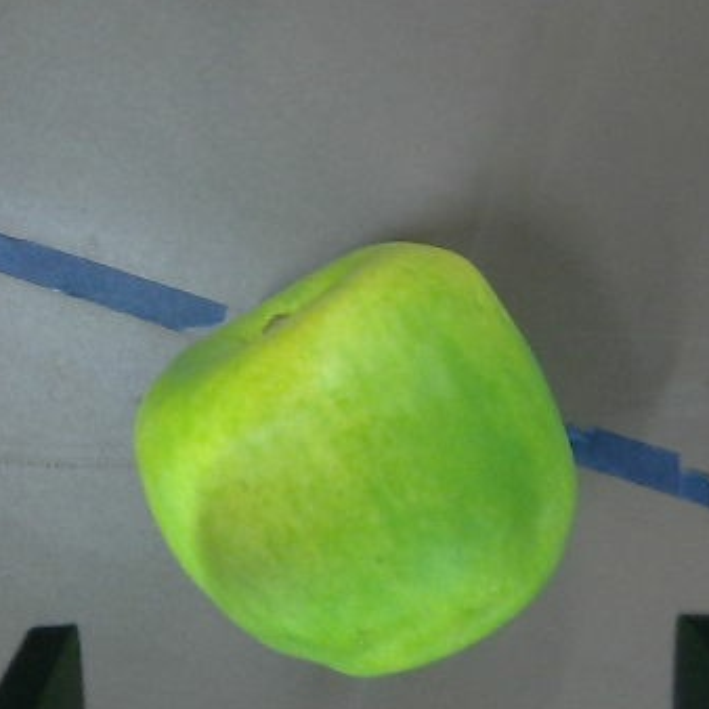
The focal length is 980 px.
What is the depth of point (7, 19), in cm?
22.6
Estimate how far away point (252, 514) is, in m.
0.165
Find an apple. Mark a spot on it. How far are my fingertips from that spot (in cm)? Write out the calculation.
Where the fingertips would meet: pixel (371, 642), depth ≈ 16.0 cm
Apple: pixel (359, 470), depth ≈ 16.0 cm
Forward = object depth - fingertip depth = 16.0 - 16.0 = 0.0 cm
Right of the fingertips ≈ -0.2 cm
Down from the fingertips ≈ -2.8 cm
Total distance = √(forward² + right² + down²) = √(0.0² + (-0.2)² + (-2.8)²) = 2.8 cm
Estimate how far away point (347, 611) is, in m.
0.164
